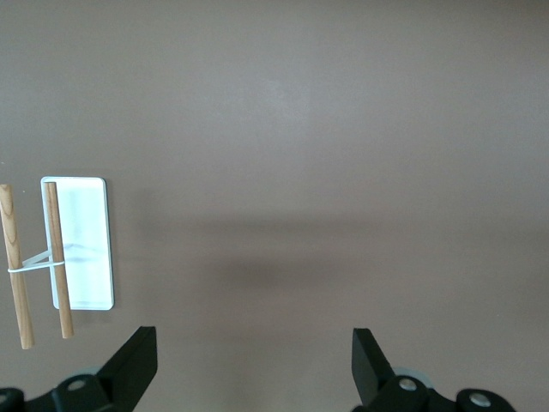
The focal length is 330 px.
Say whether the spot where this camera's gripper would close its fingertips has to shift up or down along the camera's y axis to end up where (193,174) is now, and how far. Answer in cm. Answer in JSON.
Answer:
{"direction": "up", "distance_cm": 12.1}

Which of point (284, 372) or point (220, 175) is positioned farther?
point (284, 372)

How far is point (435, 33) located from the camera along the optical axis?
51.9 centimetres

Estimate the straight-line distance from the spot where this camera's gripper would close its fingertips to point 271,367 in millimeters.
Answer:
515

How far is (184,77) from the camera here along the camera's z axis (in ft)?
1.747

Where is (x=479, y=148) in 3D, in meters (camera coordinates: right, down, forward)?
(0.336, -0.103, 0.549)

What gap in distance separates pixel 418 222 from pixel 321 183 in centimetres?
18.2

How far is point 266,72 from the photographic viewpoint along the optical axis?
530mm

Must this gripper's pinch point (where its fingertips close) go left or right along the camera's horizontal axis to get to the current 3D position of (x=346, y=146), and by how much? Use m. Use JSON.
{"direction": "right", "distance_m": 0.126}

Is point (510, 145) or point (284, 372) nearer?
point (510, 145)

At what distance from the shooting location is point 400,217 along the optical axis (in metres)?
0.570

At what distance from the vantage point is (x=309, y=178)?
56.0 cm

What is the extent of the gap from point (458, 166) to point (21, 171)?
29.11 inches

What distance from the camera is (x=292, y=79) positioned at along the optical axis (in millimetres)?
532

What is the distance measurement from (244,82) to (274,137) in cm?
9.9

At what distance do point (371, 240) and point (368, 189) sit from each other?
0.090 metres

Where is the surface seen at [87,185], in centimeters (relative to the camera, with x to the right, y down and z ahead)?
(-32.1, -4.0, 55.9)

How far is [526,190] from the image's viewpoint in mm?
562

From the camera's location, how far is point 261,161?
0.555m

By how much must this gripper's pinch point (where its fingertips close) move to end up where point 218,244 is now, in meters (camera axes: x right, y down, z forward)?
(-0.092, -0.002, 0.416)

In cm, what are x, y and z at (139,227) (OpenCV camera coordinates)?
(-23.9, 3.0, 57.6)

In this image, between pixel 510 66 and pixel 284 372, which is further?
pixel 284 372

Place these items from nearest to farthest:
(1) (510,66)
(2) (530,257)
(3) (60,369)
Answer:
(1) (510,66) → (2) (530,257) → (3) (60,369)

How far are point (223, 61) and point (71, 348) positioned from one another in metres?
0.585

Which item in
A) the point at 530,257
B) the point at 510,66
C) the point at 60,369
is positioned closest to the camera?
the point at 510,66

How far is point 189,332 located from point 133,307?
111 millimetres

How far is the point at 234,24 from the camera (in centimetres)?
51.8
